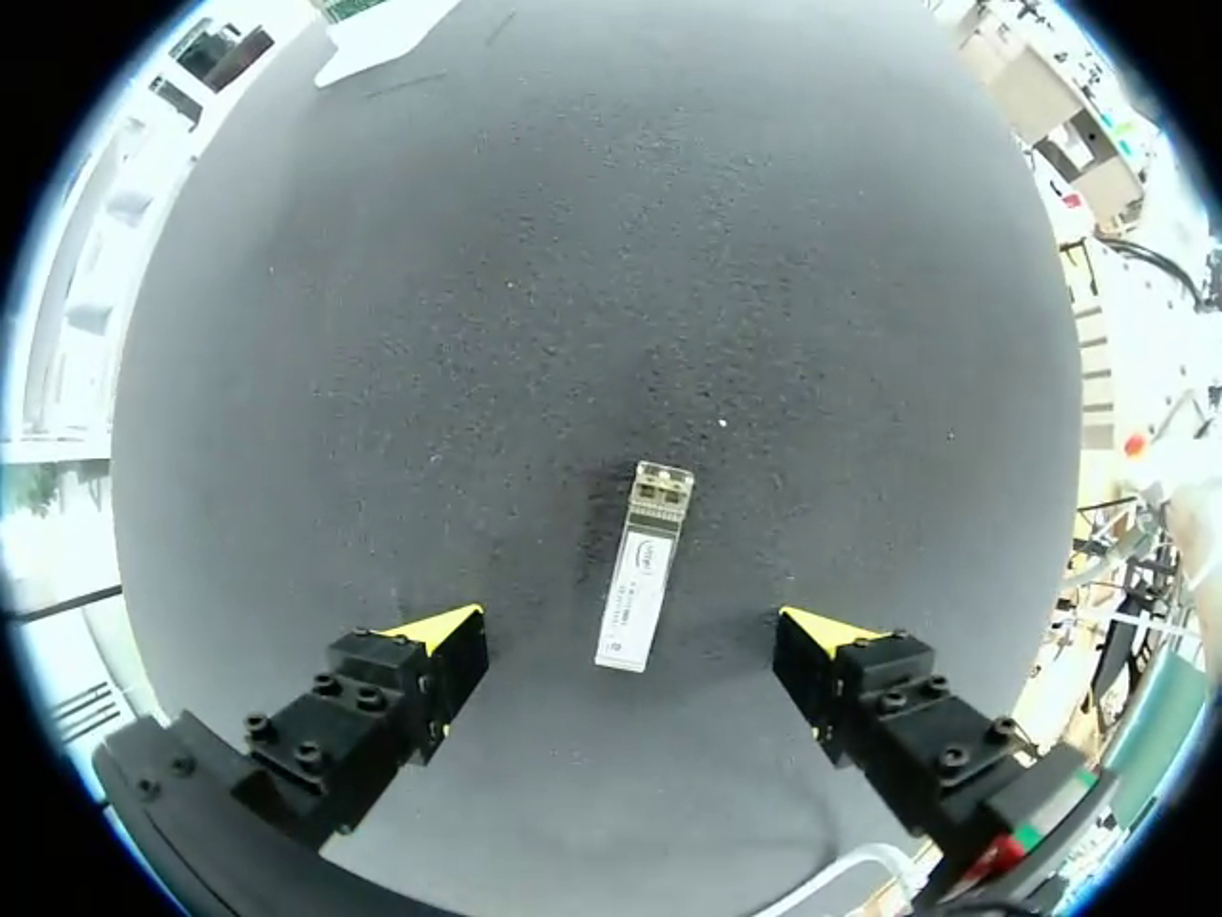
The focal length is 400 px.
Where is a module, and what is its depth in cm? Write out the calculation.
Location: (644, 566)
Edges: (615, 561), (669, 574)
Apparent span = √((669 − 615)² + (574 − 561)²) = 56 px
Physical span ≈ 1.3 cm
Depth = focal length × physical span ÷ apparent span = 400 × 1.3 ÷ 56 = 9.3 cm
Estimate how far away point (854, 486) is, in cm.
10.2
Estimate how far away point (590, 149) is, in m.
0.101
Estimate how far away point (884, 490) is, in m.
0.102
